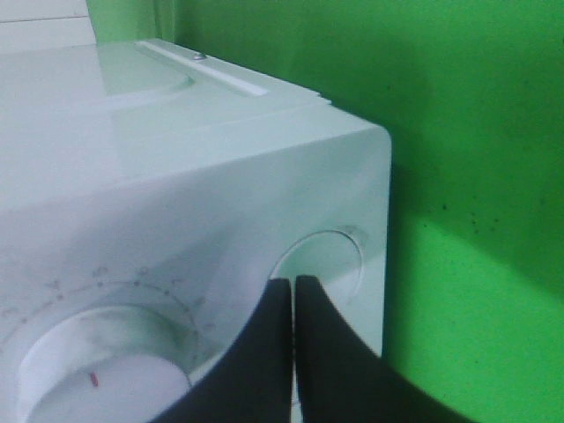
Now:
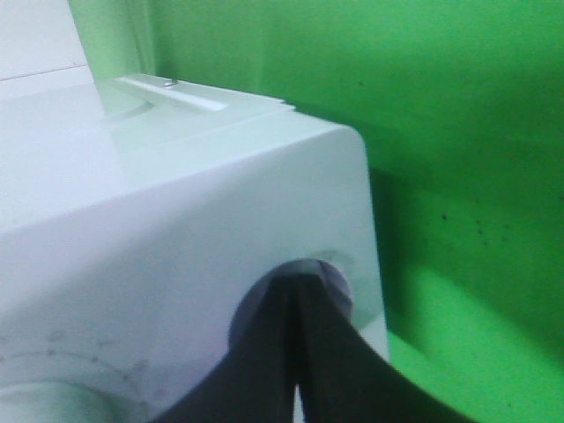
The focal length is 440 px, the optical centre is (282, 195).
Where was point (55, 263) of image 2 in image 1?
[150, 213]
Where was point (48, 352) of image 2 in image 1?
[134, 283]
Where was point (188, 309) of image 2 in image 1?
[239, 261]
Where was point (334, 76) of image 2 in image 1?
[365, 76]
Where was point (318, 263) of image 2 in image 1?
[340, 234]
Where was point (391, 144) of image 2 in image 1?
[410, 143]
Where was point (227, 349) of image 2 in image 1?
[263, 296]
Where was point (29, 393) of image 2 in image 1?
[118, 313]
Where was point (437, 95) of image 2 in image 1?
[457, 109]
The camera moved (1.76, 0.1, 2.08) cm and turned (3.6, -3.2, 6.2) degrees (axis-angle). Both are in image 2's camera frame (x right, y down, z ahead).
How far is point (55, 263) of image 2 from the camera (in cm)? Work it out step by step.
Same point in image 1: (150, 213)
Lens distortion: small
Without the rotation = (150, 213) rotated by (-3.6, 3.2, -6.2) degrees = (180, 253)
Shift in x = 180 − 55 = 125 px
Pixels from centre = 180 − 282 = -102 px
Depth = (focal length × move right − pixels from centre × move ahead) / shift = (440 × 1.76 − (-102) × 2.08) / 125 = (774.4 − (-212.16)) / 125 = 986.56 / 125 = 7.9 cm
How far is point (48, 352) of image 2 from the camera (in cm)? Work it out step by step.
Same point in image 1: (134, 283)
Lens distortion: small
Without the rotation = (134, 283) rotated by (-3.6, 3.2, -6.2) degrees = (171, 325)
Shift in x = 171 − 48 = 123 px
Pixels from centre = 171 − 282 = -111 px
Depth = (focal length × move right − pixels from centre × move ahead) / shift = (440 × 1.76 − (-111) × 2.08) / 123 = (774.4 − (-230.88)) / 123 = 1005.28 / 123 = 8.2 cm
